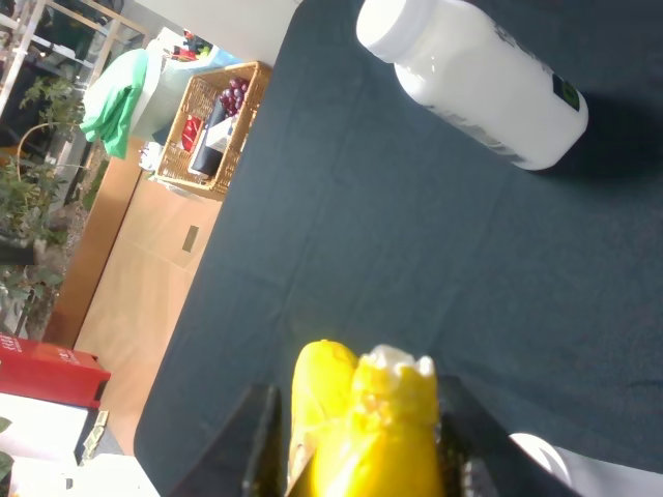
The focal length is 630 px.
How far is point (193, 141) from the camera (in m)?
1.43
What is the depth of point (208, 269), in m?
0.72
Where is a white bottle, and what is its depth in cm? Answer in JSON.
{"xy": [461, 66], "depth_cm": 32.5}
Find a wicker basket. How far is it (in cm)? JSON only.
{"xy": [205, 87], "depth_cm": 139.4}
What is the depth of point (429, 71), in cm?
32.7
